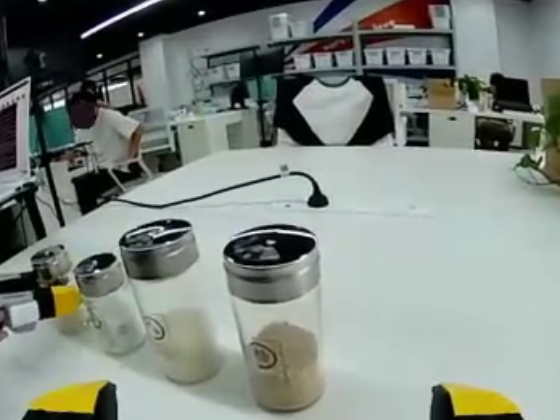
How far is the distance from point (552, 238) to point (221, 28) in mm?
6081

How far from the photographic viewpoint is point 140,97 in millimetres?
5738

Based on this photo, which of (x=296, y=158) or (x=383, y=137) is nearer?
(x=296, y=158)

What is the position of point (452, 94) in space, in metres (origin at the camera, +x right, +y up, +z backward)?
(1.439, 0.991, -2.466)

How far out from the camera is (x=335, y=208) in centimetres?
56.6

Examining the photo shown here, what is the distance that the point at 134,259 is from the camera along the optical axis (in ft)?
0.66

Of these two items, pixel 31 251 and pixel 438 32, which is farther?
pixel 438 32

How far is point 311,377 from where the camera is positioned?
7.82 inches

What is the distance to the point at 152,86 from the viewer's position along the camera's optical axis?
563.5 cm

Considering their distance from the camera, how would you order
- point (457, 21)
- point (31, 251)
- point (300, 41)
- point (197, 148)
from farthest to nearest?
1. point (300, 41)
2. point (457, 21)
3. point (197, 148)
4. point (31, 251)

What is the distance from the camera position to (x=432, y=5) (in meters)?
3.98

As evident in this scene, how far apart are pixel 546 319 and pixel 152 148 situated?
3.72 m

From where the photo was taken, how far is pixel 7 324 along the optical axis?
0.723 ft

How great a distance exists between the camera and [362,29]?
443.8cm

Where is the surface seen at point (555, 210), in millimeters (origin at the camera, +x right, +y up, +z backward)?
(502, 12, -468)

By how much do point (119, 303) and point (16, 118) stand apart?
66.4 centimetres

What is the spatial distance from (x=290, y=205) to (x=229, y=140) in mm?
3375

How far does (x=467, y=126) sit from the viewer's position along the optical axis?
2365 millimetres

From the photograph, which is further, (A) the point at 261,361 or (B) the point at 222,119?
(B) the point at 222,119

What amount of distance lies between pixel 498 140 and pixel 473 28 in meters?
2.22

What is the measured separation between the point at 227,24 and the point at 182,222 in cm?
604.2

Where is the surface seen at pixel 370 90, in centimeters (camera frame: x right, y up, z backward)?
(36.1, 47.9, -126.8)

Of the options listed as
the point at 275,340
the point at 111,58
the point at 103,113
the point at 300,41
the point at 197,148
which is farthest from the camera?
the point at 111,58
